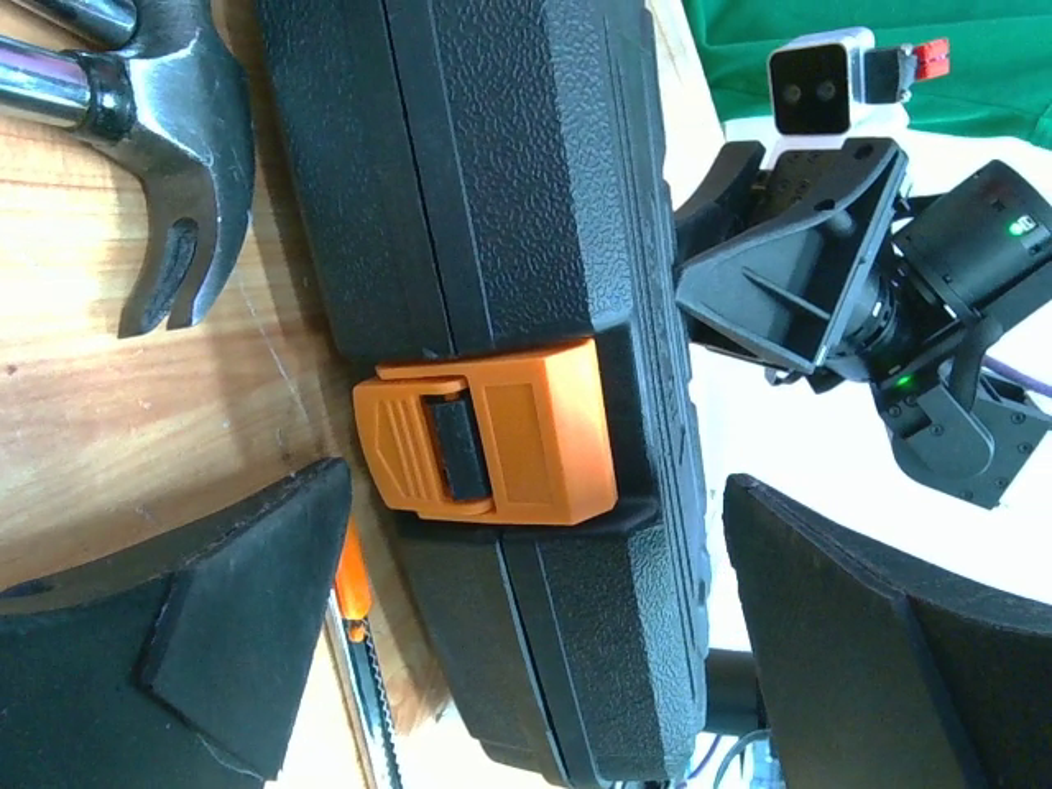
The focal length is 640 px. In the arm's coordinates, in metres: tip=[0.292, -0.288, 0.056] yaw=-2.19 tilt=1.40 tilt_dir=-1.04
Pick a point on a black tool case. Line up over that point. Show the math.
Black tool case: pixel (477, 140)
Spot straight below the gripper: (533, 480)
Gap right in the picture: about -0.053 m
Gap up in the picture: about 0.052 m
Picture right, in the arm's axes = (cos(yaw), sin(yaw)) = (cos(-2.19), sin(-2.19)) = (-0.580, -0.814)
Picture up, in the arm's axes = (-sin(yaw), cos(yaw)) = (0.814, -0.580)
Move = gap right * picture right + gap up * picture up = -0.053 * (-0.580, -0.814) + 0.052 * (0.814, -0.580) = (0.073, 0.013) m
New position = tip + move = (0.292, -0.288) + (0.073, 0.013) = (0.365, -0.275) m
Distance to move = sqrt(0.073^2 + 0.013^2) = 0.074 m
Lined up already (within 0.02 m)? 0.074 >= 0.02, so no
